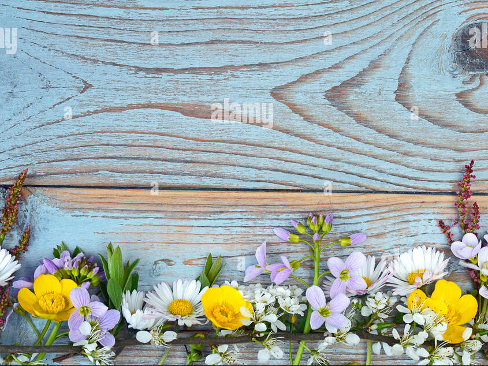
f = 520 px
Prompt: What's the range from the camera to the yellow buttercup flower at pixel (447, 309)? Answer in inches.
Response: About 7 in.

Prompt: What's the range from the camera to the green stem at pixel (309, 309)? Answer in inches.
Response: About 7 in.

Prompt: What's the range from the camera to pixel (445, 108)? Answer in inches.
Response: About 7 in.

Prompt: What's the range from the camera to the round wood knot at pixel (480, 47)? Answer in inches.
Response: About 7 in.

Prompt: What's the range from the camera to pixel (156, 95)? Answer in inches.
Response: About 7 in.

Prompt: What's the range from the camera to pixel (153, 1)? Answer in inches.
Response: About 7 in.

